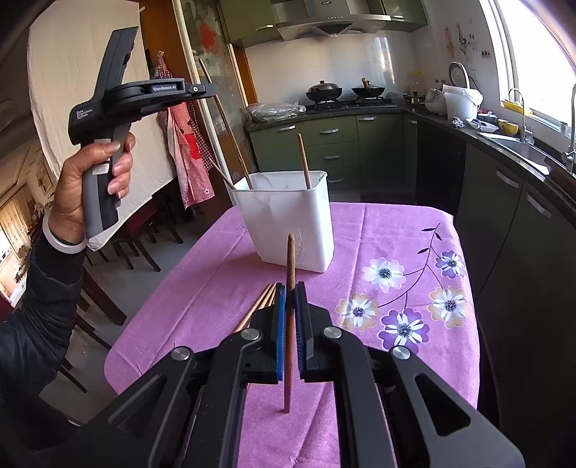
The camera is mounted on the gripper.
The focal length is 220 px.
Q1. Would you say the spot at pixel [313, 282] is behind the purple tablecloth at [360, 234], depth-wise, from the camera's view?
A1. nope

Q2. I want to know how far the holder at [288, 223] is from the camera.
A2. Roughly 32.4 centimetres from the viewpoint.

Q3. Give the range difference of the spot at pixel [306, 51] relative to the spot at pixel [344, 327].
A3. The spot at pixel [306, 51] sits 128.8 centimetres further back.

Q4. Give me the range from the camera to the spot at pixel [127, 345].
A4. Close to 31.0 centimetres.

Q5. dist the holder at [288, 223] to the purple tablecloth at [360, 234]?
A5. Just about 17.7 centimetres.

Q6. How far is the spot at pixel [396, 193] from where the picture was taken?
A6. Approximately 178.8 centimetres.

Q7. Is it more than 200 centimetres from the camera to the spot at pixel [154, 178]?
A7. nope

Q8. Find the depth of the spot at pixel [405, 143].
A8. Roughly 148.9 centimetres.

